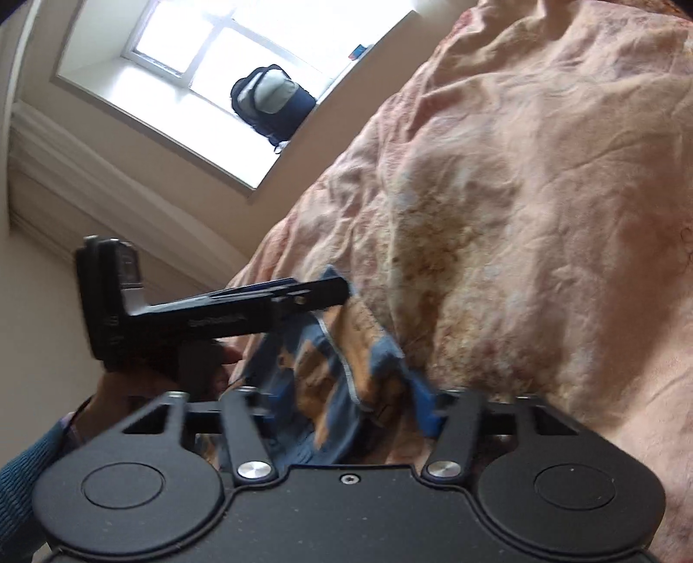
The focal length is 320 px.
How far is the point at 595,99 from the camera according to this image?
0.09 m

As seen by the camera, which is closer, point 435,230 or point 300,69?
point 435,230

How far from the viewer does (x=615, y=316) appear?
0.274 ft

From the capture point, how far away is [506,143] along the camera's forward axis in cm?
14.6

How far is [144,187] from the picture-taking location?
4.801 feet

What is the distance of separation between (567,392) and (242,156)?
194.4 centimetres

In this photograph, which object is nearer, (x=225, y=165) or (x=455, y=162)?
(x=455, y=162)

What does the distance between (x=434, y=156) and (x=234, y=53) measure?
2265mm

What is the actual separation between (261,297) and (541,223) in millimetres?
156

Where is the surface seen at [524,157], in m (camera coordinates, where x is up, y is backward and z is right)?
(0.069, -0.131, 0.085)

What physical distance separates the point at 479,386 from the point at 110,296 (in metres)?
0.22

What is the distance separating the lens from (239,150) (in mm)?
1717

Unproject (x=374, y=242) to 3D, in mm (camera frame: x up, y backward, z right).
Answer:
(40, -224, 17)

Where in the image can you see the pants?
(334,360)

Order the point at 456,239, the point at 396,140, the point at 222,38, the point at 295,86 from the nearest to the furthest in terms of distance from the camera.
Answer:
the point at 456,239 → the point at 396,140 → the point at 295,86 → the point at 222,38

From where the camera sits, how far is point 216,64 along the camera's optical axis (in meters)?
1.65

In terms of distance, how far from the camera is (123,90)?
1294mm

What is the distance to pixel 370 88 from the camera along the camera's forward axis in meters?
1.22
